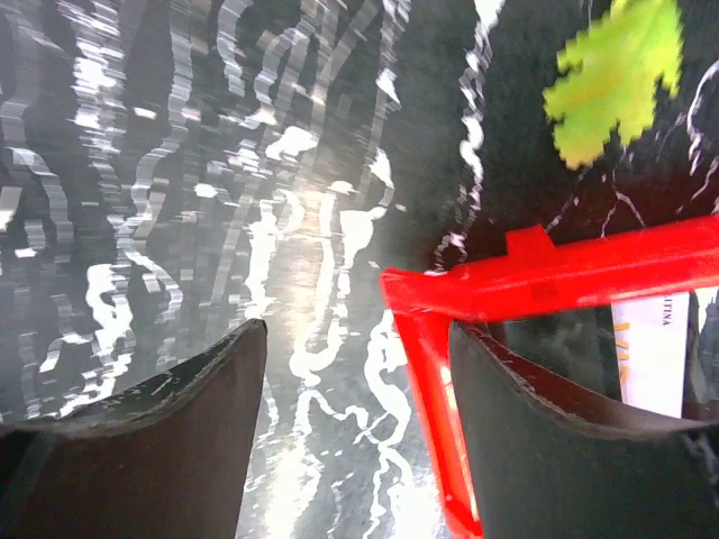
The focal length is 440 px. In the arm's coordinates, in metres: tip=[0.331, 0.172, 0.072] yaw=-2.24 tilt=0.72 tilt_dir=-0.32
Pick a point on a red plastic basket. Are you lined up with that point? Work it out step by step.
Red plastic basket: at (543, 277)
Spot straight below the gripper: (397, 290)
Error right in the picture ≈ 0.056 m
Error up in the picture ≈ 0.020 m
Picture right, in the arm's axes = (cos(yaw), sin(yaw)) = (cos(-2.24), sin(-2.24)) = (-0.620, -0.784)
Picture up, in the arm's axes = (-sin(yaw), cos(yaw)) = (0.784, -0.620)
Move = error right × picture right + error up × picture up = 0.056 × (-0.620, -0.784) + 0.020 × (0.784, -0.620) = (-0.019, -0.056) m
New position = tip + move = (0.331, 0.172) + (-0.019, -0.056) = (0.312, 0.116) m
Length of the move = √((-0.019)² + (-0.056)²) = 0.059 m
Lined up (within 0.02 m)? 0.059 ≥ 0.02, so no
